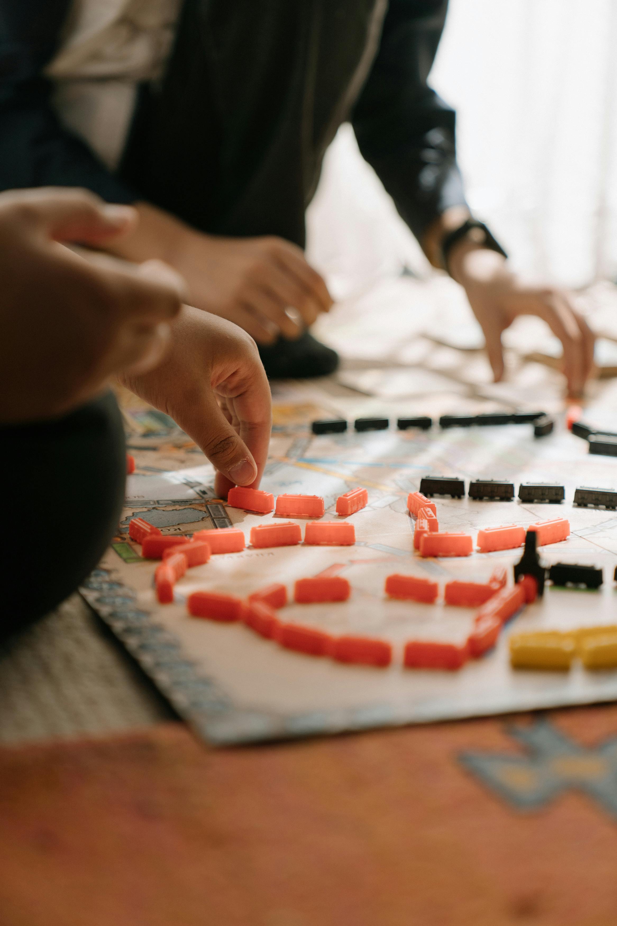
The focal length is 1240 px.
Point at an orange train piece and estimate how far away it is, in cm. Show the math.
Position in the image: (434, 655)
Opposite edges: (403, 654), (468, 656)
Size in the image = sqrt((468 - 403)**2 + (656 - 654)**2) = 65 px
Actual size ~ 2.3 cm
Depth = focal length * actual size / size in the image = 1240 * 2.3 / 65 = 43.9 cm
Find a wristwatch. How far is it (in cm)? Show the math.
Position in the image: (473, 235)
Opposite edges: (440, 245), (491, 235)
Size in the image = sqrt((491 - 440)**2 + (245 - 235)**2) = 52 px
Actual size ~ 3.7 cm
Depth = focal length * actual size / size in the image = 1240 * 3.7 / 52 = 88.2 cm
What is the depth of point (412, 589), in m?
0.475
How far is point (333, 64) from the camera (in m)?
0.874
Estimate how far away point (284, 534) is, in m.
0.526
